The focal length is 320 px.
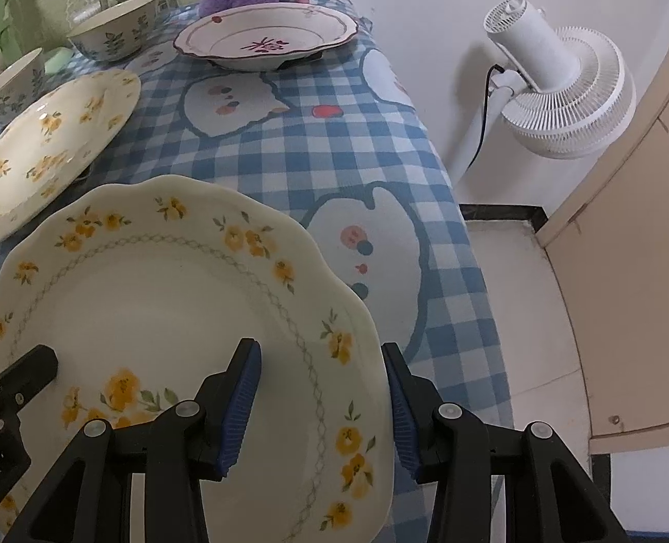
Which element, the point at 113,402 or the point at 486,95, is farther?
the point at 486,95

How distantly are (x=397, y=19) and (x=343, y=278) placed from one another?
54.6 cm

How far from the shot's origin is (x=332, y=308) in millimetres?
110

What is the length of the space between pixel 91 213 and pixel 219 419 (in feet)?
0.41

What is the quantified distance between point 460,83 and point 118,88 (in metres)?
0.65

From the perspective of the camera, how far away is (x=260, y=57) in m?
0.19

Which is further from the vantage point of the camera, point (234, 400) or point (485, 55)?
point (485, 55)

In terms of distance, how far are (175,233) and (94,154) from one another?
86mm

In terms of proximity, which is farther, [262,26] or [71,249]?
[262,26]

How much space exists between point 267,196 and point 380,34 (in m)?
0.50

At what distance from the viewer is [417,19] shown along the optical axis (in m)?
0.43

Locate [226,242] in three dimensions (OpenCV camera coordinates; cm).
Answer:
(-4.6, -1.2, 13.0)

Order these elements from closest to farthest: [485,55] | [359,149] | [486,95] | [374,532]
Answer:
[374,532]
[359,149]
[486,95]
[485,55]

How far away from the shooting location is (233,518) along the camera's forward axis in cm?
9.2

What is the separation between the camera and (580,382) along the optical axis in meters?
0.83

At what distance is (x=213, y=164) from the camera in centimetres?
17.8

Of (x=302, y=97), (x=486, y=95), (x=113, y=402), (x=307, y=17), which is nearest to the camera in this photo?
(x=113, y=402)

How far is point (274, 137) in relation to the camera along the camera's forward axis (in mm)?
192

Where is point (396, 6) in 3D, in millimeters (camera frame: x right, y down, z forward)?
(117, -462, 404)

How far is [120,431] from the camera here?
65 millimetres

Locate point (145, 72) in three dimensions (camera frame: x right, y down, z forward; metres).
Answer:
(-0.192, -0.207, 0.237)

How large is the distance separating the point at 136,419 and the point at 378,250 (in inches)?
5.52

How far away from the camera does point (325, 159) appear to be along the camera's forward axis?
7.32 inches
